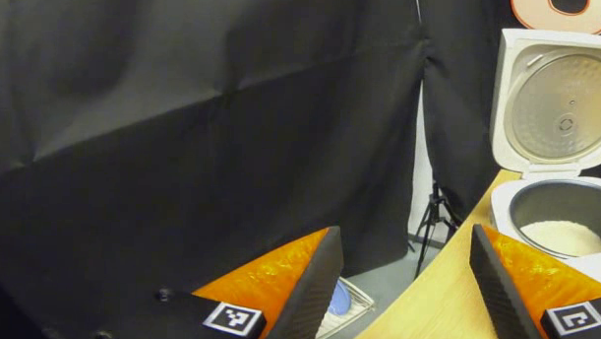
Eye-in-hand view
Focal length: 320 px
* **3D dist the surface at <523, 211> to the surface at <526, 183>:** 52 millimetres
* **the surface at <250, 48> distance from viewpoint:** 532 millimetres
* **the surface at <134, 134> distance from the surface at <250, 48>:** 269 millimetres
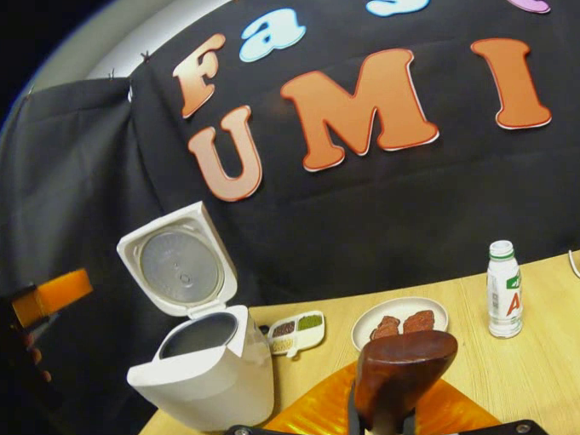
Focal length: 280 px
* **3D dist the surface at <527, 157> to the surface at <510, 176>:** 77 millimetres
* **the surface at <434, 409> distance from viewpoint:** 70 millimetres
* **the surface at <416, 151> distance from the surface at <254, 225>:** 568 millimetres
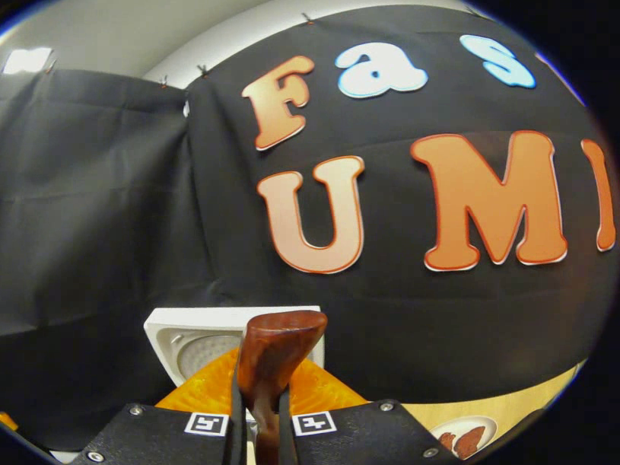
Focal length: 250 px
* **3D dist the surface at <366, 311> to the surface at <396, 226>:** 248 millimetres
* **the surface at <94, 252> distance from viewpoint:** 476 millimetres
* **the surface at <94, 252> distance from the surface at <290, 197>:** 593 millimetres
